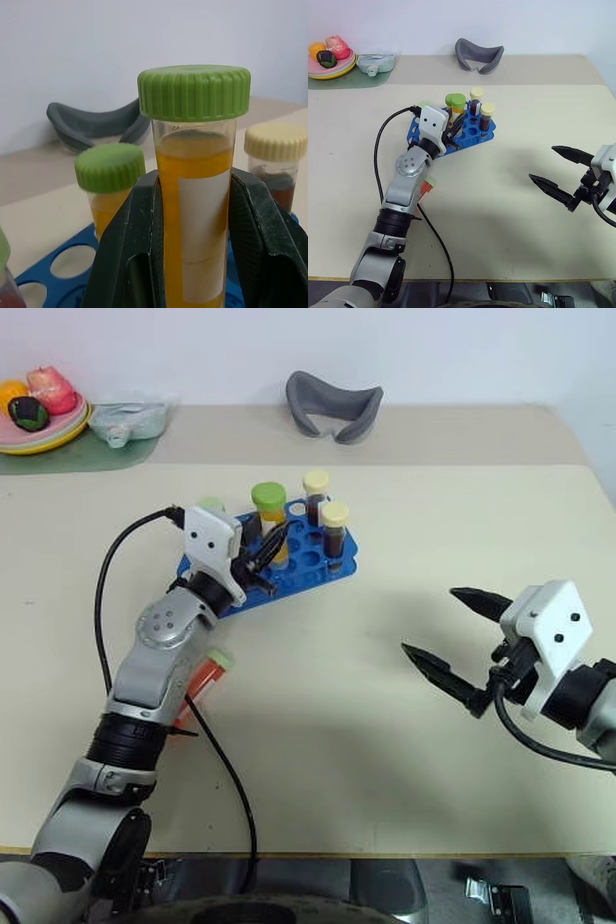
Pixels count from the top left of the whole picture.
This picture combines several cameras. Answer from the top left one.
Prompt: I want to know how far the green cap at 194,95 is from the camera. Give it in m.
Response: 0.068 m.

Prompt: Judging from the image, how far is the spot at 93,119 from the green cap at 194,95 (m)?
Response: 0.465 m.

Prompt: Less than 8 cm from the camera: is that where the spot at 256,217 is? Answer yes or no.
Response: Yes.

